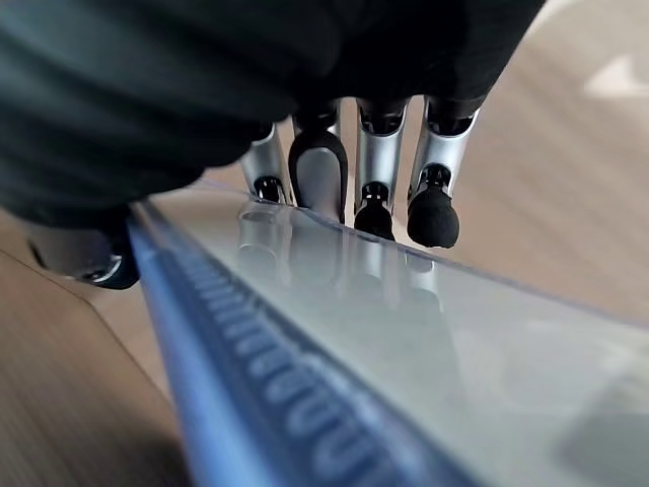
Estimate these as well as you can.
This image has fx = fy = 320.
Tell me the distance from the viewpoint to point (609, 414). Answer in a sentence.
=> Measured from the camera, point (609, 414) is 6.2 centimetres away.
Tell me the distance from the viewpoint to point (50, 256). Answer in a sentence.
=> Measured from the camera, point (50, 256) is 6.8 centimetres away.
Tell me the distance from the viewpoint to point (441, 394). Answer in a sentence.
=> Measured from the camera, point (441, 394) is 5.6 centimetres away.
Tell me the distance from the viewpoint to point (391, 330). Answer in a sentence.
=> Measured from the camera, point (391, 330) is 6.7 centimetres away.
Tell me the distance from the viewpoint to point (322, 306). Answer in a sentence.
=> Measured from the camera, point (322, 306) is 7.0 centimetres away.
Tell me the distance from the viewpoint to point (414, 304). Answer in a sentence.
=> Measured from the camera, point (414, 304) is 7.6 centimetres away.
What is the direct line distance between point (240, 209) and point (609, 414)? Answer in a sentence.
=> The real-world distance between point (240, 209) and point (609, 414) is approximately 9.8 centimetres.
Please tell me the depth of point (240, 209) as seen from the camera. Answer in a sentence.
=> Relative to the camera, point (240, 209) sits at a depth of 9.6 centimetres.
